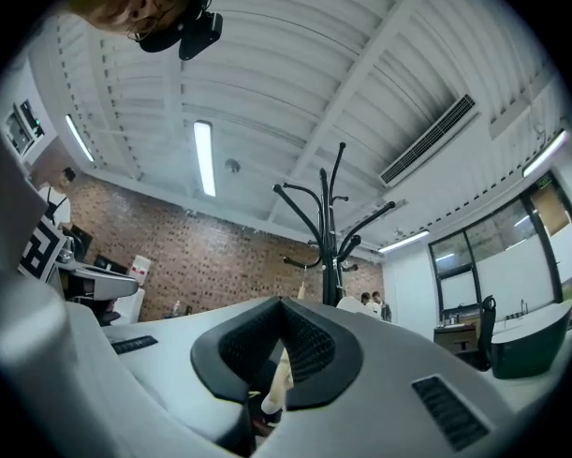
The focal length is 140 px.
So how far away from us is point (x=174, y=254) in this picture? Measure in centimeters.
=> Looks like 259.9 cm.
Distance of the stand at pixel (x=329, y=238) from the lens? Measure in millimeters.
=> Estimated at 454 mm.
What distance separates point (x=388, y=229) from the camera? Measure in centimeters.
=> Point (x=388, y=229) sits about 374.2 cm away.
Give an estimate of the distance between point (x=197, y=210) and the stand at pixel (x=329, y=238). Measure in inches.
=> I get 145.5 in.
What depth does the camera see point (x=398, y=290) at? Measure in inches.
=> The camera is 165.9 in from point (x=398, y=290).
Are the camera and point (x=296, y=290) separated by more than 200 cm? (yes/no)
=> yes
